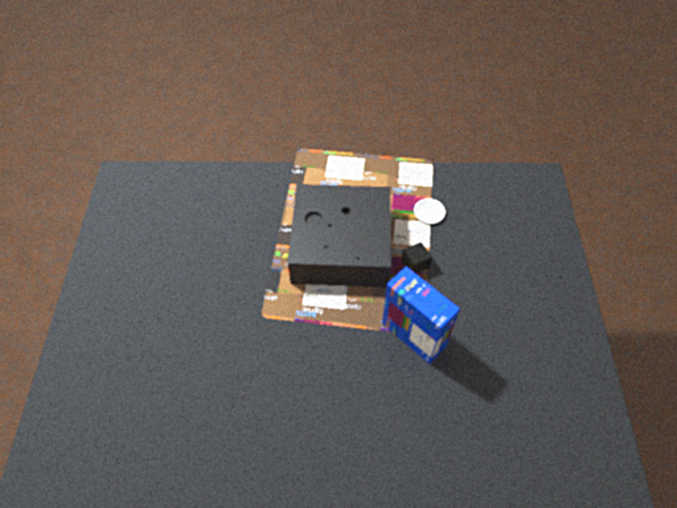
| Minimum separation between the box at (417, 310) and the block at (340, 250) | 4.7 centimeters |
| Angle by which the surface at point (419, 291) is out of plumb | 90° |
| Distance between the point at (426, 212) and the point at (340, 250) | 24.5 centimeters |
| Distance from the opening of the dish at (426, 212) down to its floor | 0.7 centimeters |
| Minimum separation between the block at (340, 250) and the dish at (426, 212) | 5.5 centimeters |
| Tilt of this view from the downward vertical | 34° |
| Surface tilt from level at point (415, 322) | 90° |
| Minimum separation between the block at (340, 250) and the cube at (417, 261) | 2.6 centimeters |
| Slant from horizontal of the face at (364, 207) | 0° |
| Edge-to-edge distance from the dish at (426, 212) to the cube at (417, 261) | 7.2 centimeters |
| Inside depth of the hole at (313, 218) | 0.9 centimeters |
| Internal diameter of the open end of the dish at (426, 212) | 5.7 centimeters |
